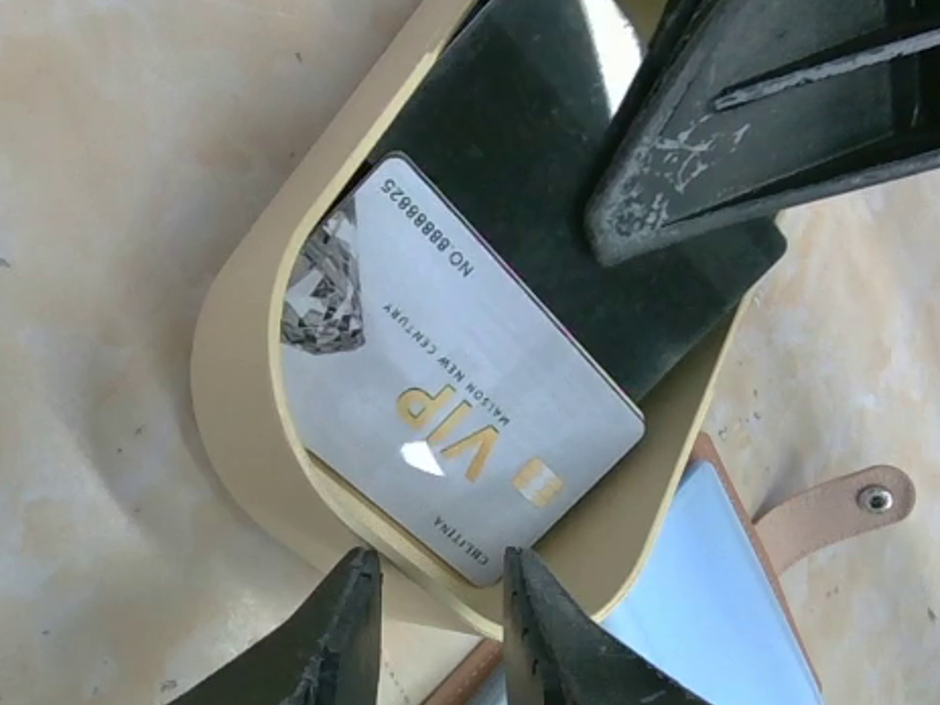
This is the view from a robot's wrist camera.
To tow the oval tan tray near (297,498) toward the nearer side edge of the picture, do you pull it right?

no

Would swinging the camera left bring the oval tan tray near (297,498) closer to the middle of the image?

yes

